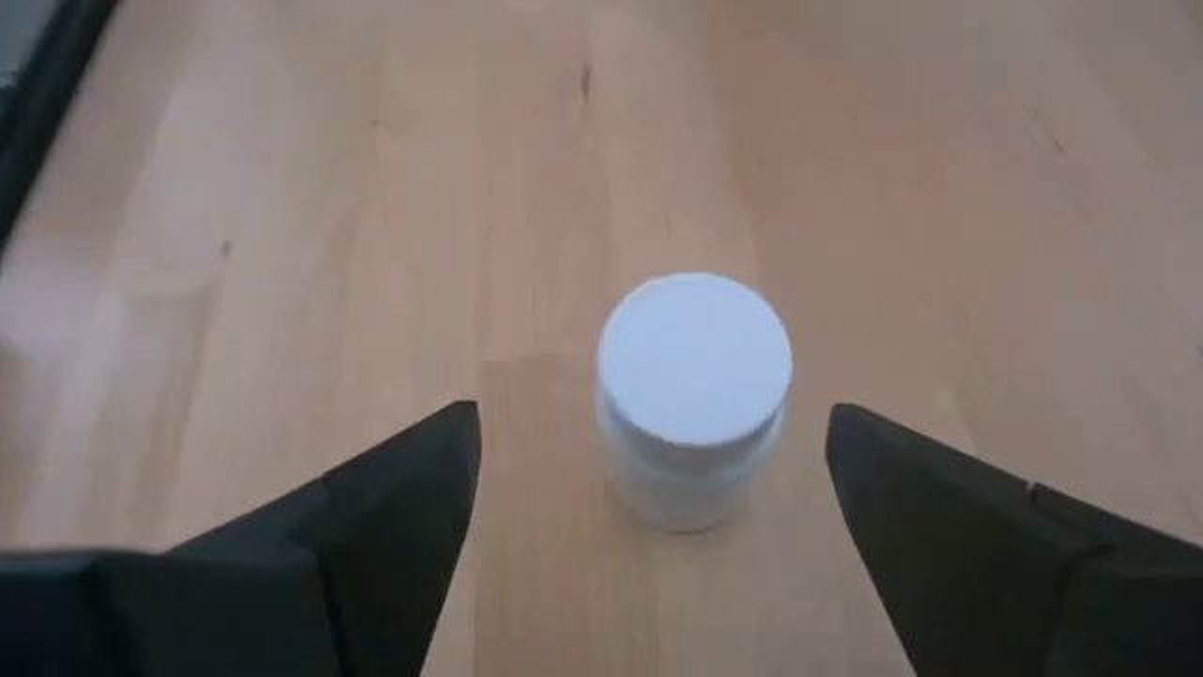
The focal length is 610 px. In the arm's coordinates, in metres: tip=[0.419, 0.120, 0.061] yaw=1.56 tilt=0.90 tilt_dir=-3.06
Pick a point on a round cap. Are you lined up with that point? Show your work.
Round cap: pixel (696, 358)
Where the gripper would land if lowered vertically: (658, 449)
Offset right in the image ≈ 0.008 m
Offset up in the image ≈ 0.015 m
Image right, in the arm's axes = (cos(yaw), sin(yaw)) = (cos(1.56), sin(1.56)) = (0.011, 1.000)
Image up, in the arm's axes = (-sin(yaw), cos(yaw)) = (-1.000, 0.011)
Move = offset right · image right + offset up · image up = 0.008 · (0.011, 1.000) + 0.015 · (-1.000, 0.011) = (-0.015, 0.008) m
New position = tip + move = (0.419, 0.120) + (-0.015, 0.008) = (0.404, 0.128) m
Distance to move = √((-0.015)² + 0.008²) = 0.017 m
Lined up (within 0.02 m)? 0.017 < 0.02, so yes
